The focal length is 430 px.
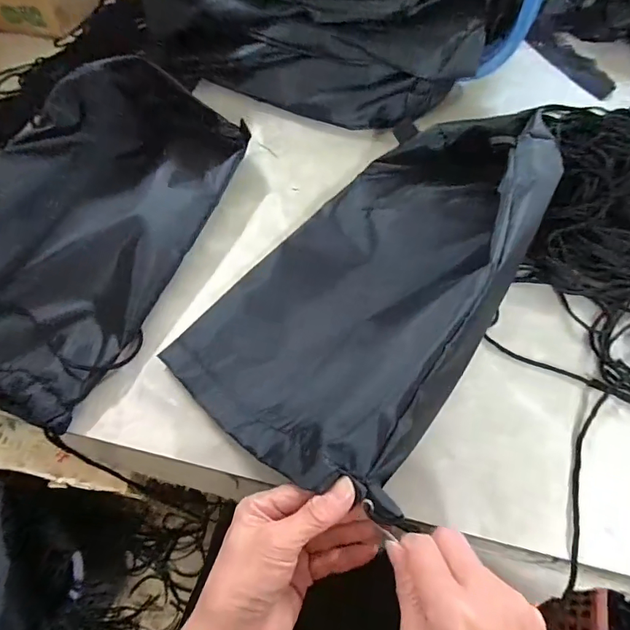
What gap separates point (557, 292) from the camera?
43.1 centimetres

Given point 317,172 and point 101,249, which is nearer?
point 101,249

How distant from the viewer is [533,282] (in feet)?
1.442

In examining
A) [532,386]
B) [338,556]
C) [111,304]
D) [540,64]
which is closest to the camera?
[338,556]

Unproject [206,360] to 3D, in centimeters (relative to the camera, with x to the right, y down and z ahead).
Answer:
(-10.0, 4.2, 39.9)

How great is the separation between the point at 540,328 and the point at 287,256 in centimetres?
26.1

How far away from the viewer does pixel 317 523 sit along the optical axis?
25.9cm

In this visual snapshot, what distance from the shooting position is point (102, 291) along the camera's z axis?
0.441 m

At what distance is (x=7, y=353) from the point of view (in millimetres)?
413

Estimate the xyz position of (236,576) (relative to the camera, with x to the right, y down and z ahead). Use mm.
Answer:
(-45, 149, 247)

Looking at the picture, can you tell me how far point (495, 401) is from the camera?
38.4 centimetres

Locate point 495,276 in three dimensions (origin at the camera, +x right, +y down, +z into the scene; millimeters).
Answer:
(135, -29, 325)

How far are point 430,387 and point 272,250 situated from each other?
0.799ft

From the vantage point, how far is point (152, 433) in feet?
1.244

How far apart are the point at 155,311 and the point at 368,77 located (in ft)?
1.341

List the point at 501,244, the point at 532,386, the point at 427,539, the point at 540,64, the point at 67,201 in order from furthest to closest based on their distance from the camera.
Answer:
the point at 540,64
the point at 67,201
the point at 532,386
the point at 501,244
the point at 427,539

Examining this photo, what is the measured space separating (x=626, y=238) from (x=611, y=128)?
0.122 meters

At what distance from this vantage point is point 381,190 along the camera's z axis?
50.4 centimetres

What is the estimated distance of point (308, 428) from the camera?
0.299 metres

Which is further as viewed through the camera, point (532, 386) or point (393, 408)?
point (532, 386)

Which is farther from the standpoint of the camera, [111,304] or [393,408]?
[111,304]

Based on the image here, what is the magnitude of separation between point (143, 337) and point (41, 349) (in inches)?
3.75

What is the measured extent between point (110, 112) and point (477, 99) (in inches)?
18.98
